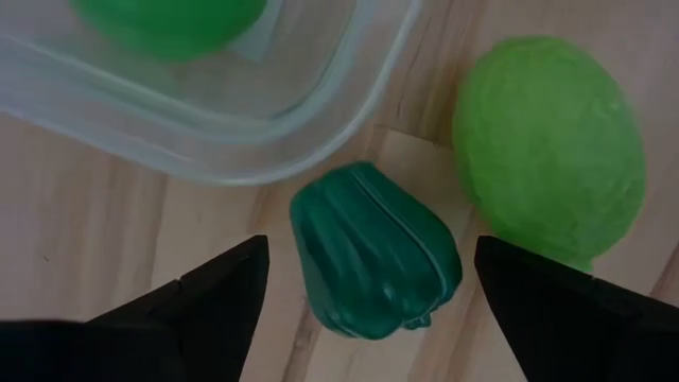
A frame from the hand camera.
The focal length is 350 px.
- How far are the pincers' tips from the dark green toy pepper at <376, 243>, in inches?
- 0.7 inches away.
